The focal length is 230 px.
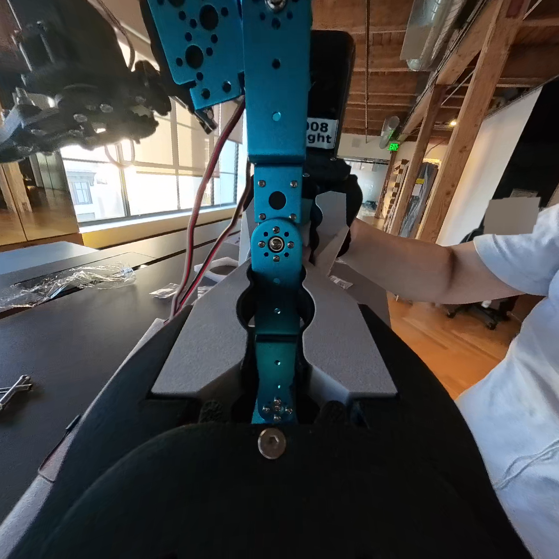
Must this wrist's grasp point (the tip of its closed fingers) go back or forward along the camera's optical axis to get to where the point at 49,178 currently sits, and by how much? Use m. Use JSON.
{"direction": "forward", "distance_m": 2.187}

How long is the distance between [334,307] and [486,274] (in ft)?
1.23

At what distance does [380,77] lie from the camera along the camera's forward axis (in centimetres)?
494.4

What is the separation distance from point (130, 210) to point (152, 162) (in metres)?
0.97

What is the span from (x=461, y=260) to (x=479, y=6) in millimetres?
3696

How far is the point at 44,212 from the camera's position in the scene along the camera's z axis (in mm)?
2361

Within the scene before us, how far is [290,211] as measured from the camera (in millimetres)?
109

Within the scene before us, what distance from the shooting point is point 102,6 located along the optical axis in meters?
2.56

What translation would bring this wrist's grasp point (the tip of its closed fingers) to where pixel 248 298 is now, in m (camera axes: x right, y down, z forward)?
(-0.013, 0.023, -0.051)

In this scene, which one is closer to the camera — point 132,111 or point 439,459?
point 439,459

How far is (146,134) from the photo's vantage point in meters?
0.11

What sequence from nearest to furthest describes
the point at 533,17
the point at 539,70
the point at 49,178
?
1. the point at 49,178
2. the point at 533,17
3. the point at 539,70

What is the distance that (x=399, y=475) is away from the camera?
4.5 cm

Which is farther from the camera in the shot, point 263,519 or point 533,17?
point 533,17

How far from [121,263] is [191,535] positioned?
2.174ft

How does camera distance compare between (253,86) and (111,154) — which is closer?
(253,86)

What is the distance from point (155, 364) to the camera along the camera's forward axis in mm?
71

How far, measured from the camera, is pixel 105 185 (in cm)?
349.2

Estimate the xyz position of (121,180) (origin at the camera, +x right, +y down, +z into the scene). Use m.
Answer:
(-2.492, -1.561, 3.694)

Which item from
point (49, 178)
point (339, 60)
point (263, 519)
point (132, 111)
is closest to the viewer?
point (263, 519)

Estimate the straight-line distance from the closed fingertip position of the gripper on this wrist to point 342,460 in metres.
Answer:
0.12

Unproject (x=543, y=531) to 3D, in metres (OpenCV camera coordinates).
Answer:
(0.236, 0.226, 0.210)

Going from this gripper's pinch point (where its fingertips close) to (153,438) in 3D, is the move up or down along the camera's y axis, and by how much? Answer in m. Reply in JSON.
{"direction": "down", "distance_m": 0.049}

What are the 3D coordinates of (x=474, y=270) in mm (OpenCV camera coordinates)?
(289, -14, 348)

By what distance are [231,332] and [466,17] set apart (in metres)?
4.39

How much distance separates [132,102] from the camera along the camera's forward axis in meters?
0.10

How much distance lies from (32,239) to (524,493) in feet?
11.30
